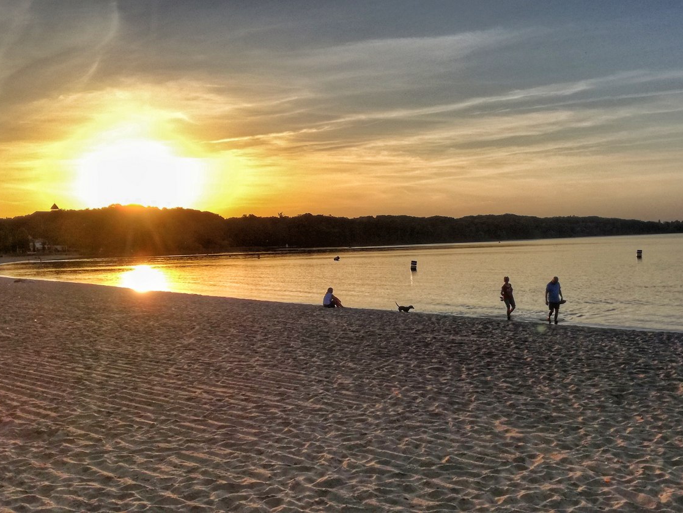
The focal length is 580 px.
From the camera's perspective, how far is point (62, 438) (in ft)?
26.4

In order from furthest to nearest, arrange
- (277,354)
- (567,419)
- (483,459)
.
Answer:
1. (277,354)
2. (567,419)
3. (483,459)

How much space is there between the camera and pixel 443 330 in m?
18.2

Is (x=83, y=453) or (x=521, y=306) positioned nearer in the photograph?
(x=83, y=453)

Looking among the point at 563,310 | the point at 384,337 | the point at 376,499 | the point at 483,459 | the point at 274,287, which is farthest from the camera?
the point at 274,287

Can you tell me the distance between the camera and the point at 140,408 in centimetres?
957

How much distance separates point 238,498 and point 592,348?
11.3m

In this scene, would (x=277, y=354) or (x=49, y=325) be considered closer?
(x=277, y=354)

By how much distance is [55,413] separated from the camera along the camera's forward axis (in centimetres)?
929

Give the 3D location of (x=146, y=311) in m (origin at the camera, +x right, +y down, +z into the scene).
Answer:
(-8.02, 2.29, 24.25)

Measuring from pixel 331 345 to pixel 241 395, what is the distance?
17.7ft

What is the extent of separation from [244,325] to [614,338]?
1157 cm

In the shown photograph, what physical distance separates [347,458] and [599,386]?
19.0ft

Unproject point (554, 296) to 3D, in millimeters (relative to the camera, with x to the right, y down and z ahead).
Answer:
(7818, 1479, 21225)

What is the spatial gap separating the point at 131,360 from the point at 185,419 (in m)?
5.42

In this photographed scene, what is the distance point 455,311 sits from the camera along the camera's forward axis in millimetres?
29079

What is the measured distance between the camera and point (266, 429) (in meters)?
8.36

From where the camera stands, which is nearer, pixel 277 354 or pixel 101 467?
pixel 101 467

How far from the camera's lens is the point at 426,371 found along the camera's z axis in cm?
1218

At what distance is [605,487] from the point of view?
20.0ft

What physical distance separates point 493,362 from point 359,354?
3186mm

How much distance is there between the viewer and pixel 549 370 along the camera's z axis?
12.1 m

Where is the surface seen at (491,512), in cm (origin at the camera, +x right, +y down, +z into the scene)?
(143, 244, 553)
